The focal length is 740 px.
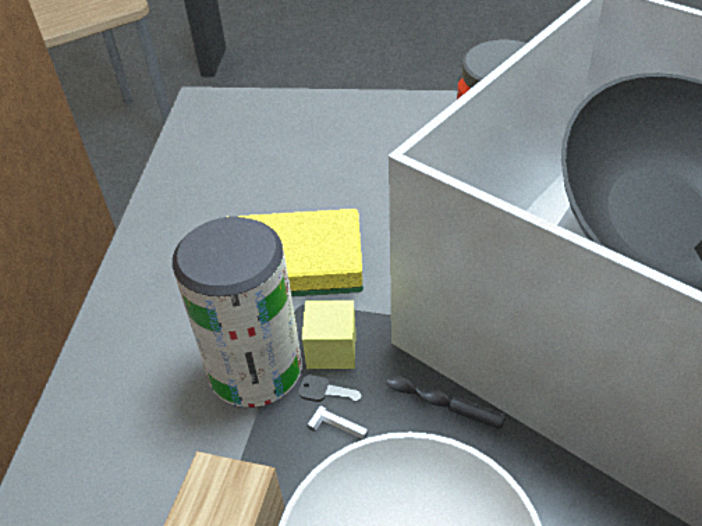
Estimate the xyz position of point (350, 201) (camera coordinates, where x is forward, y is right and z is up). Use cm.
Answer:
(64.8, 0.0, 5.4)

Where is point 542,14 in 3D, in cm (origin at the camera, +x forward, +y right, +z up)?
(252.5, 65.8, 85.4)

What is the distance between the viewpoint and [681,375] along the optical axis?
0.364m

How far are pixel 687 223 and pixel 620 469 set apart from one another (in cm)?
16.9

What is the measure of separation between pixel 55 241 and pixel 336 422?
474 millimetres

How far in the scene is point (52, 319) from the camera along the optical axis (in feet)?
2.671

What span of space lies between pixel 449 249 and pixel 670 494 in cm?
19.3

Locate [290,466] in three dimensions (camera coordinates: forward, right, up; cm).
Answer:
(47.0, -3.9, -13.0)

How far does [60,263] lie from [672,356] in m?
0.674

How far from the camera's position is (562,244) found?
36.6 centimetres

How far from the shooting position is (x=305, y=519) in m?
0.408

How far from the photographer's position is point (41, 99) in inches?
30.62

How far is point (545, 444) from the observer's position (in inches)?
18.56

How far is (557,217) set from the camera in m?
0.616

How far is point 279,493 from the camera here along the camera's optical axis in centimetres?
43.2

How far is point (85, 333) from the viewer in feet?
1.828
